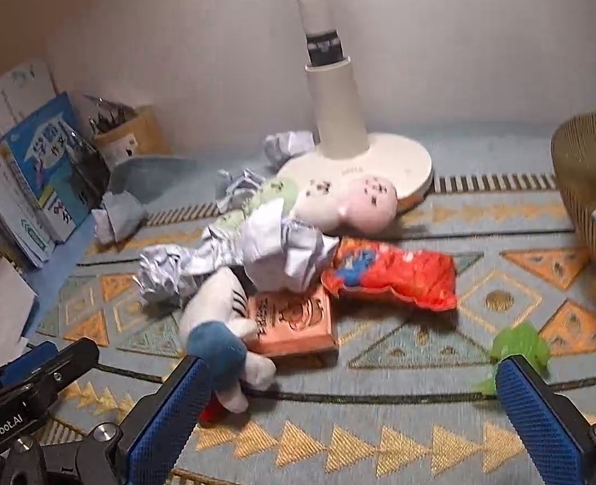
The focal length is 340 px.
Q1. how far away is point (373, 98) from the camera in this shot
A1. 14.7 inches.

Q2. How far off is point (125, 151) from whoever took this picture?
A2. 16.2 inches.

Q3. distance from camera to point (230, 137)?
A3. 17.7 inches.

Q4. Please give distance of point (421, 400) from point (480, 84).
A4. 13.6 inches.

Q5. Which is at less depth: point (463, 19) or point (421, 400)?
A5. Point (421, 400).

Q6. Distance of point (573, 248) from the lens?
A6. 7.8 inches.

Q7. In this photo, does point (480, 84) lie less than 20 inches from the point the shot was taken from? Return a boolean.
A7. True

